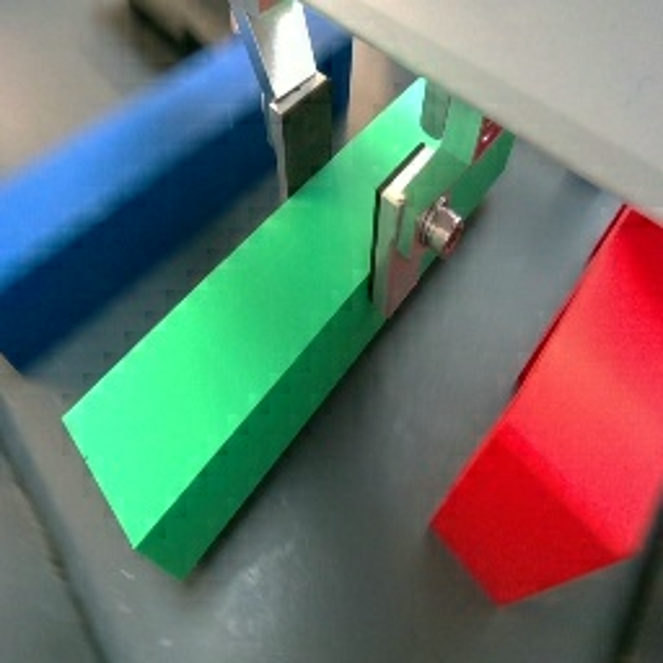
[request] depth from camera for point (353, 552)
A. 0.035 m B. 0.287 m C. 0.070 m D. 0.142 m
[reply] D
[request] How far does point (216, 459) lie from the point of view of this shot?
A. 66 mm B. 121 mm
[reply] B
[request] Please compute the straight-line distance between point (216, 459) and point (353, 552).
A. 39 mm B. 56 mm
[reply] B
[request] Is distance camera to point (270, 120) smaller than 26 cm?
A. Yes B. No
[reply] A
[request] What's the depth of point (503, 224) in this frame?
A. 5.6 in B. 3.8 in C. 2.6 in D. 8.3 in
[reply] D
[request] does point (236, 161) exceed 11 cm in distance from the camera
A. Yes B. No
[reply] A
